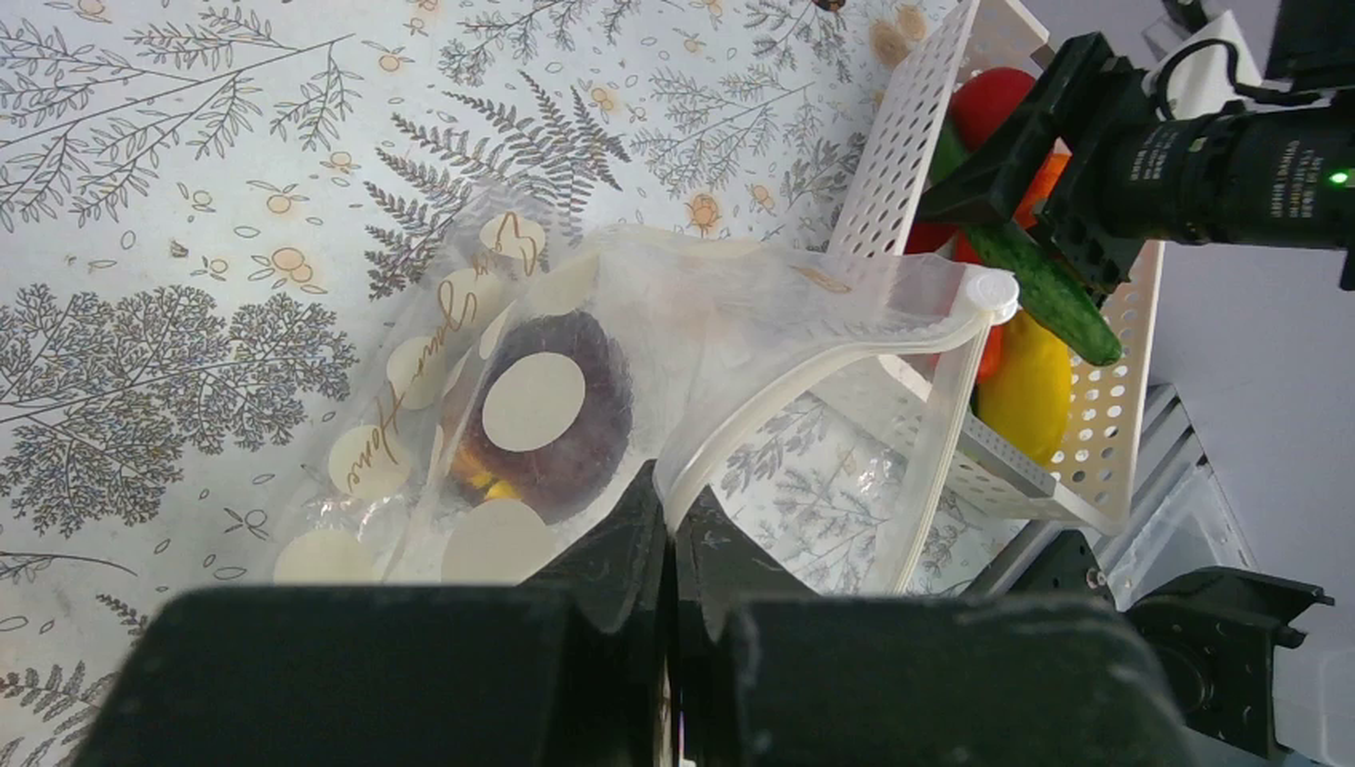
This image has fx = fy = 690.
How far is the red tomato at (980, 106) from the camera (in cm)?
43.8
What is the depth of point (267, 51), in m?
0.293
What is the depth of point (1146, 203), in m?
0.318
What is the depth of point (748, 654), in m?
0.034
